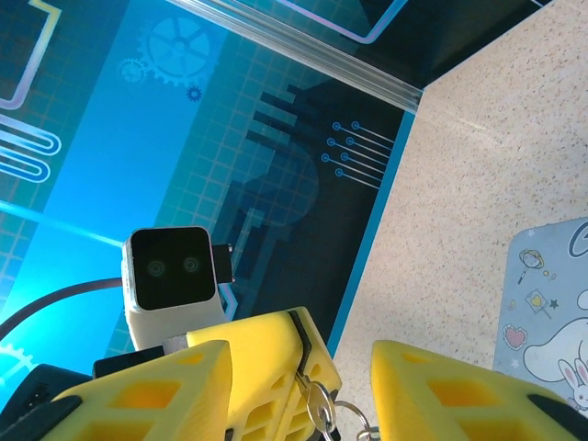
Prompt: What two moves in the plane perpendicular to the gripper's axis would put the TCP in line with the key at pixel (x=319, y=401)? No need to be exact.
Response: 1 centimeter right, 3 centimeters down

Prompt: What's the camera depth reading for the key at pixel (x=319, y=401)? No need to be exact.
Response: 12 centimeters

